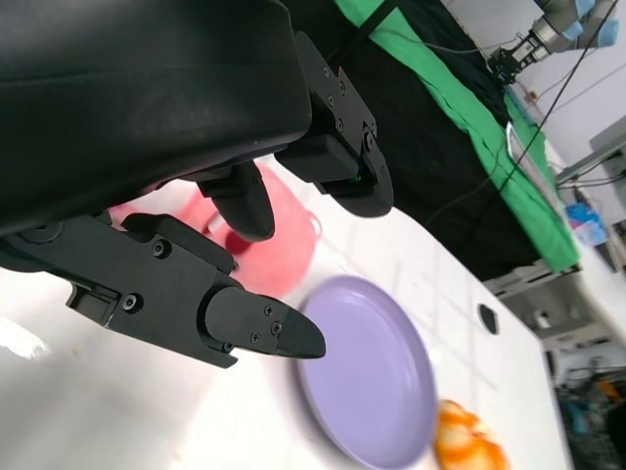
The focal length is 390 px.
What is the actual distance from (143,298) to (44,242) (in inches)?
0.93

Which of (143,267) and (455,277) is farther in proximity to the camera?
(455,277)

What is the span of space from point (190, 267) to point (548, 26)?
128.8cm

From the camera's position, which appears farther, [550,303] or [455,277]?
[550,303]

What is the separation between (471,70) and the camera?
1077 millimetres

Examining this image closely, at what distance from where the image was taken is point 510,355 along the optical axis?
685mm

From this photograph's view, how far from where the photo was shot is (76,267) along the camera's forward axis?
0.073 meters

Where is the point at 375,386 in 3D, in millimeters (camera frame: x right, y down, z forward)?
(62, 165, 421)

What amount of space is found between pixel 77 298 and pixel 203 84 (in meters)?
0.052

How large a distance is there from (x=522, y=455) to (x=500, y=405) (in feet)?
0.230

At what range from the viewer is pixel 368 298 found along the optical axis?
48.0cm

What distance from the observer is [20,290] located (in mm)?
247

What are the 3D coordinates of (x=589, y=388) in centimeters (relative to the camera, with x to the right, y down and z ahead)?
(170.6, 96.5, 241.6)

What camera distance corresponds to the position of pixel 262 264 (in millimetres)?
287

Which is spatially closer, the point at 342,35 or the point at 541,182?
the point at 342,35

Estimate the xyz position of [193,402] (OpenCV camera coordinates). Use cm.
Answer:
(-9.4, 12.5, 28.8)

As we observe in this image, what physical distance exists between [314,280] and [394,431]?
0.590 feet

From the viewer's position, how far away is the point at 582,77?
183.6 cm

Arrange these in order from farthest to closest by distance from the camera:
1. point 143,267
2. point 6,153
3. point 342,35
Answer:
point 342,35, point 143,267, point 6,153

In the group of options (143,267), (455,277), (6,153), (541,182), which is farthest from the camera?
(541,182)

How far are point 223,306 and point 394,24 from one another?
84.1 cm

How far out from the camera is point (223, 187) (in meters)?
0.128

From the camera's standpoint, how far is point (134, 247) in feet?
0.273
